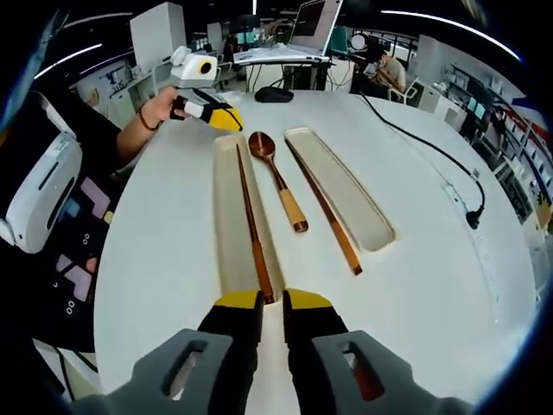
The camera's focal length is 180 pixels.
Q: How far apart, point to point, are pixel 384,177 and pixel 284,156 (inches)?
A: 6.2
Q: In this picture, how far from the camera is pixel 249,165 (inches)?
A: 9.9
Q: Looking at this photo, what's the depth of pixel 384,105 (inches)?
A: 18.3
Q: What's the range from the camera to pixel 264,346 (inches)?
A: 4.7
Q: What depth would a depth sensor at the camera report for pixel 276,216 (inches)?
A: 7.8
Q: Camera-to-pixel 284,156 range (inches)?
A: 10.4
